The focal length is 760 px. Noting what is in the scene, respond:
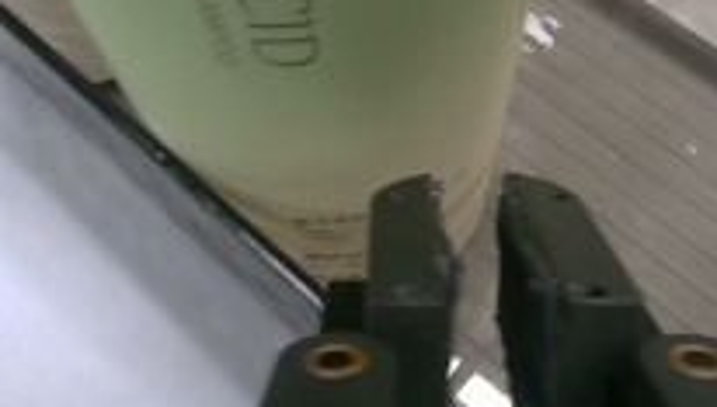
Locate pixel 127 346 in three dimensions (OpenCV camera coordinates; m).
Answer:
(-0.060, 0.037, 0.201)

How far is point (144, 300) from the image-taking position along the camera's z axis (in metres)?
0.205

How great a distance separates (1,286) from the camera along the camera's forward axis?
8.26 inches

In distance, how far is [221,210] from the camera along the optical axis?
13.1 centimetres

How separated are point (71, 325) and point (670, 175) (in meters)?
0.168

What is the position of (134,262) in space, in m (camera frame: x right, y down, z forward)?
(-0.061, 0.016, 0.210)

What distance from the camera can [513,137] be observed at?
21.7 cm

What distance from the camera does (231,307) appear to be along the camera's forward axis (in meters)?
0.202

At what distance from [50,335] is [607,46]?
0.179 m

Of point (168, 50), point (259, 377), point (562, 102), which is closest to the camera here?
point (168, 50)

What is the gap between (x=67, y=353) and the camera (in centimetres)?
20.1

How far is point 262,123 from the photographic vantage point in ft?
0.353

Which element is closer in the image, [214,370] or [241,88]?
[241,88]

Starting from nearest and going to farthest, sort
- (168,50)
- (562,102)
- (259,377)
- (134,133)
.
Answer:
(168,50) → (134,133) → (259,377) → (562,102)

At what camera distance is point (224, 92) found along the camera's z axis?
10.2cm

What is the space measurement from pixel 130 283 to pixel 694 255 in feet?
0.498

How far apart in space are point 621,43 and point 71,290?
17.5cm

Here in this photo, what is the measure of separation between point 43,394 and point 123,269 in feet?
0.121

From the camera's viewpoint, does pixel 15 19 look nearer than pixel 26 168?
Yes

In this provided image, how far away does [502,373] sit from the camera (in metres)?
0.188

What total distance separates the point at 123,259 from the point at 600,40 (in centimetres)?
15.4

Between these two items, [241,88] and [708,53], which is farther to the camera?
[708,53]

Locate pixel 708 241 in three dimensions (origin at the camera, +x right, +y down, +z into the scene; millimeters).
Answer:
(95, 10, 200)
